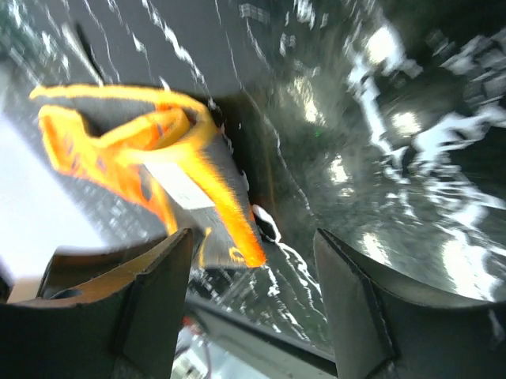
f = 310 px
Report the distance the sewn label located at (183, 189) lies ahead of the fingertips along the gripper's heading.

The sewn label located at (183, 189): 56 mm.

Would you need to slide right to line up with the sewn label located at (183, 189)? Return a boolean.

false

